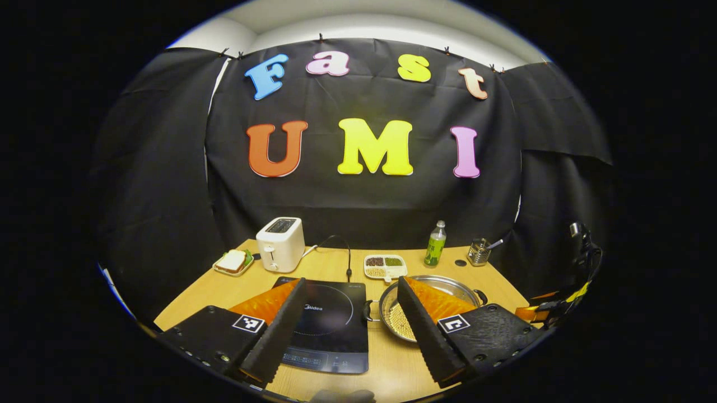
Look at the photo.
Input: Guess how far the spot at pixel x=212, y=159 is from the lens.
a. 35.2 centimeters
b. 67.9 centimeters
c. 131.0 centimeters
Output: b. 67.9 centimeters
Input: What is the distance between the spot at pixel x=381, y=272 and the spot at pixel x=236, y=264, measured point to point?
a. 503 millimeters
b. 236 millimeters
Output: a. 503 millimeters
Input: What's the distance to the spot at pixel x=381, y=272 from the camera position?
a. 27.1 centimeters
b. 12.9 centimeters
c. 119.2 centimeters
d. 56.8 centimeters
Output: d. 56.8 centimeters
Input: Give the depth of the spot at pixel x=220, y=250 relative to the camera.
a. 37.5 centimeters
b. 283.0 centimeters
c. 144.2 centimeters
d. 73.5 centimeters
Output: d. 73.5 centimeters
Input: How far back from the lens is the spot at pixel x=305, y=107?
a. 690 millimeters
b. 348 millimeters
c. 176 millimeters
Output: a. 690 millimeters
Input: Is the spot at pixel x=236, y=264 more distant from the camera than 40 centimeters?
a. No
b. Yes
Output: b. Yes
